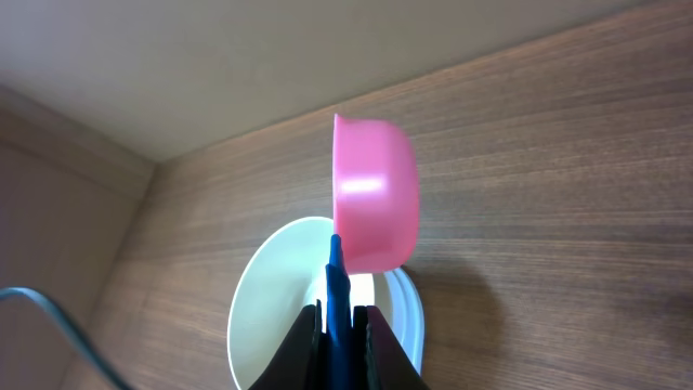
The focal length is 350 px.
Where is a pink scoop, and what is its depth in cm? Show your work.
Pixel: (374, 161)
Edges: (375, 120), (375, 272)
Apparent size = 272 - 120 = 152 px
Actual size ~ 6.2 cm
Distance from the camera = focal length * actual size / apparent size = 350 * 6.2 / 152 = 14.3 cm
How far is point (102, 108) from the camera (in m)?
0.75
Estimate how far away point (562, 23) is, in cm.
36.8
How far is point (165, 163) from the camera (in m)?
0.94
